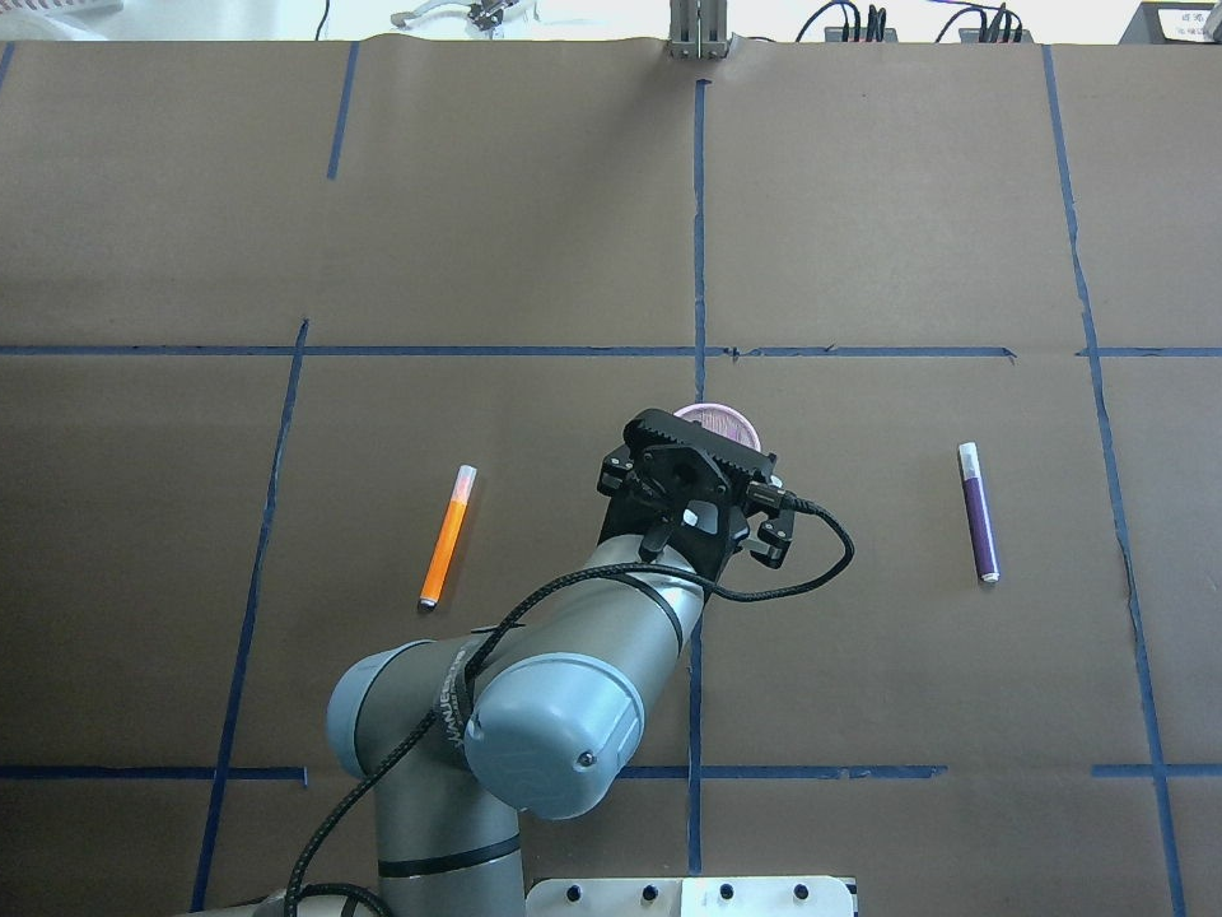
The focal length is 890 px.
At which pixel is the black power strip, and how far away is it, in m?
(850, 29), 1.128 m
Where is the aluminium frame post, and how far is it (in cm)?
(698, 28), 99.3 cm
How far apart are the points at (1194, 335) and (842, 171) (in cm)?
40.4
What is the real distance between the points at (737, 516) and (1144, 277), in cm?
58.8
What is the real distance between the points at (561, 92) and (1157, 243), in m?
0.676
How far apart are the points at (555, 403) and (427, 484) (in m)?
0.145
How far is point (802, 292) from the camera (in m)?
0.927
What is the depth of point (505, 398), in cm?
88.1
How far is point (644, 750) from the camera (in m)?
0.762
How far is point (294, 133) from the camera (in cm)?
98.7
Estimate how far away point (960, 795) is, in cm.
75.5
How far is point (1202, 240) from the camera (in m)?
0.945
